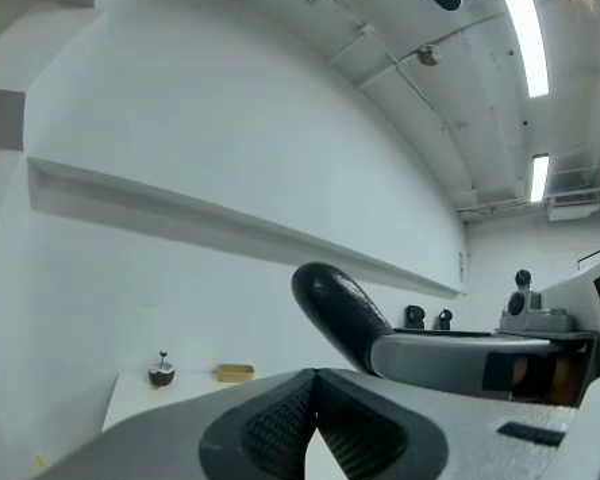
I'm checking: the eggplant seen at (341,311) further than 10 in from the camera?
No.
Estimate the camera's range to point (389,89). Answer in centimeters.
About 185.8 cm.
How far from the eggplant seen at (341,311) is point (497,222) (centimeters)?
About 555.4 cm.
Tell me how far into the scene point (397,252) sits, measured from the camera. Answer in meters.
About 1.724 m.
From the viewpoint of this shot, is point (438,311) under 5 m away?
Yes.
